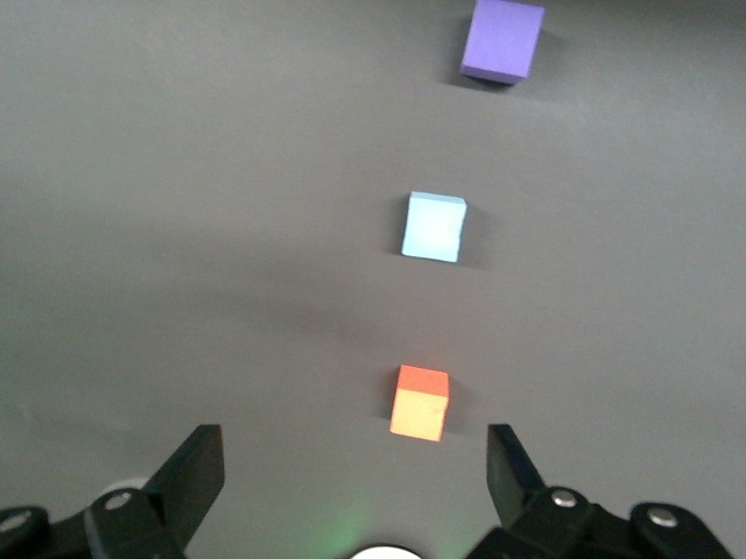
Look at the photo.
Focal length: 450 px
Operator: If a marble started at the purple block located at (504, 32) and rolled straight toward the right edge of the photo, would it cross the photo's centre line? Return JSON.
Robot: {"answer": "no"}
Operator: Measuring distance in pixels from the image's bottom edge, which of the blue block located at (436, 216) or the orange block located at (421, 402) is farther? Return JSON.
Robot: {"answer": "the blue block"}
